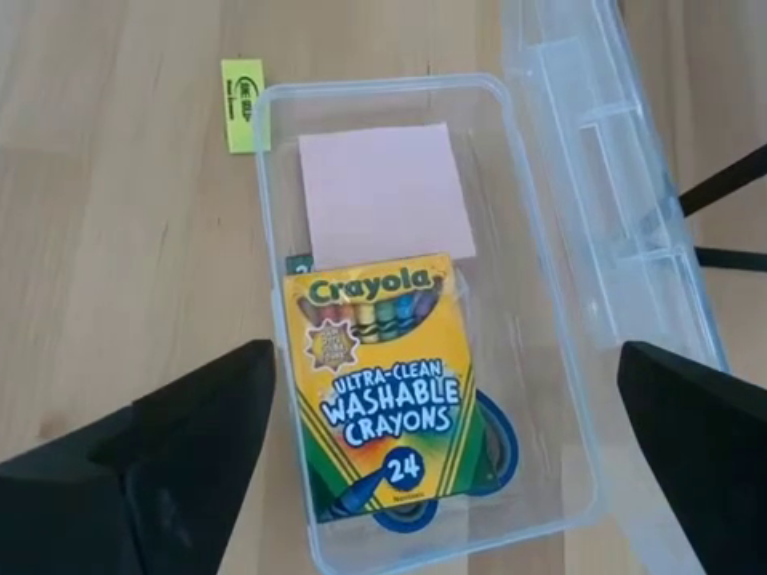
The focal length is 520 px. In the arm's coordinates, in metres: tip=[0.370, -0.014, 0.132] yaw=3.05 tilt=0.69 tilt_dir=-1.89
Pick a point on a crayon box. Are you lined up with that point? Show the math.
Crayon box: at (375, 386)
Going straight down, the gripper lands at: (372, 410)
Error right in the image ≈ 0.001 m
Error up in the image ≈ 0.009 m
Image right, in the arm's axes = (cos(yaw), sin(yaw)) = (cos(3.05), sin(3.05)) = (-0.996, 0.091)
Image up, in the arm's axes = (-sin(yaw), cos(yaw)) = (-0.091, -0.996)
Move = error right * image right + error up * image up = 0.001 * (-0.996, 0.091) + 0.009 * (-0.091, -0.996) = (-0.002, -0.009) m
Target = tip + move = (0.370, -0.014) + (-0.002, -0.009) = (0.368, -0.023) m
Distance to move = sqrt((-0.002)^2 + (-0.009)^2) = 0.009 m
Lined up (within 0.02 m)? 0.009 < 0.02, so yes
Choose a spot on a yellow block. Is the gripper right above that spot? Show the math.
Yellow block: at (242, 82)
Going straight down, the gripper lands at: (372, 410)
Error right in the image ≈ -0.066 m
Error up in the image ≈ 0.167 m
Image right, in the arm's axes = (cos(yaw), sin(yaw)) = (cos(3.05), sin(3.05)) = (-0.996, 0.091)
Image up, in the arm's axes = (-sin(yaw), cos(yaw)) = (-0.091, -0.996)
Move = error right * image right + error up * image up = -0.066 * (-0.996, 0.091) + 0.167 * (-0.091, -0.996) = (0.051, -0.172) m
Target = tip + move = (0.370, -0.014) + (0.051, -0.172) = (0.421, -0.186) m
Distance to move = sqrt(0.051^2 + (-0.172)^2) = 0.179 m
Lined up (within 0.02 m)? 0.179 >= 0.02, so no
